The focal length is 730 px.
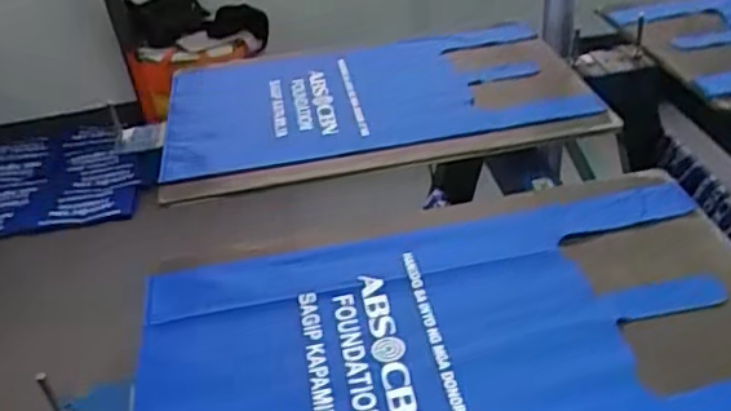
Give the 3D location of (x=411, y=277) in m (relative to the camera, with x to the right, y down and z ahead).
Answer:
(0.047, 0.073, 0.750)

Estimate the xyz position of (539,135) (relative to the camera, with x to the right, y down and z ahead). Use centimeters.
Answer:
(22.8, -9.3, 96.3)

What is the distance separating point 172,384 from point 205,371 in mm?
32

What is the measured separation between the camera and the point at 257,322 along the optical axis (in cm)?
72.2

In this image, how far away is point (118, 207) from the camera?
91.92 inches

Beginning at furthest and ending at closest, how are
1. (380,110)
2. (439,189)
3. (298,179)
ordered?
(439,189), (380,110), (298,179)

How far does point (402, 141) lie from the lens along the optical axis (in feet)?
3.24

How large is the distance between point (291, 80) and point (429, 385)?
0.65 metres

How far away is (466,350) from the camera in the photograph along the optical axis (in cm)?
66.8

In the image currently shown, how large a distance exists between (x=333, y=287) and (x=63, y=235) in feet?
5.86

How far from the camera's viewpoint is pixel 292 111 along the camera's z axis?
109.6 centimetres

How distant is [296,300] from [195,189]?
269 millimetres

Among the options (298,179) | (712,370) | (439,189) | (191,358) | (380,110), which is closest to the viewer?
(712,370)

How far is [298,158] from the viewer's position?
3.181 ft

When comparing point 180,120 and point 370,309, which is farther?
point 180,120

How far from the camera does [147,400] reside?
2.211 feet

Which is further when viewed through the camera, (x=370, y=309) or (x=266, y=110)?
(x=266, y=110)

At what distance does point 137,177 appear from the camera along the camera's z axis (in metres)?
2.38

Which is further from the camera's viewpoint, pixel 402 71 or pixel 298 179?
pixel 402 71

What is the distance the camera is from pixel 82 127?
2517mm

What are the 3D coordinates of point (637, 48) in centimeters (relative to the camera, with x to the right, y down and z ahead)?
(41.8, -24.1, 112.6)

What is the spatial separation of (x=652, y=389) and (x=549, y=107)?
0.50m

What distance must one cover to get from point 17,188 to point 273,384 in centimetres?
212.7
